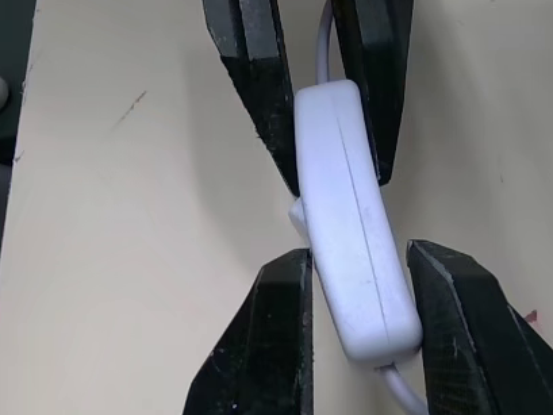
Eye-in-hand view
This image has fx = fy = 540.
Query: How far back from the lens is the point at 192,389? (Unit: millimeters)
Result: Approximately 68 mm.
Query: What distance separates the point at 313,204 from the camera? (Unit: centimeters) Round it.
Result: Approximately 9 cm.
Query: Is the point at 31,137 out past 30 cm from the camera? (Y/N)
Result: N.
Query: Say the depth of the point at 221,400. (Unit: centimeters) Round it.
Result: Approximately 7 cm.
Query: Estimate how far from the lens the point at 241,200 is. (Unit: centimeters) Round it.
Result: Approximately 19 cm.
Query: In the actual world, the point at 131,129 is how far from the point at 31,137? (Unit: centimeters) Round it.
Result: Approximately 4 cm.
